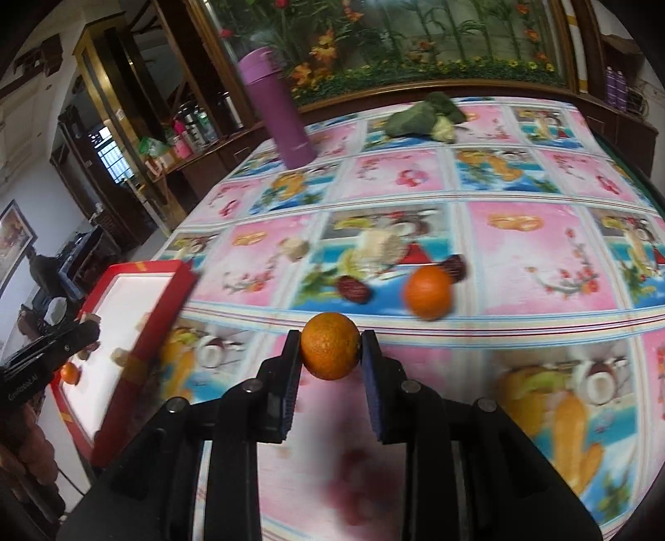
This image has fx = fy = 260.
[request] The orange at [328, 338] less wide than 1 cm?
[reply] No.
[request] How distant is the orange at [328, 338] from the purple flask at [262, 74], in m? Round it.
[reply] 0.39 m.
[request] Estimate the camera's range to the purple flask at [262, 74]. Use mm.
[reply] 287 mm.
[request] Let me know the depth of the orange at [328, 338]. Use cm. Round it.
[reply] 10 cm.
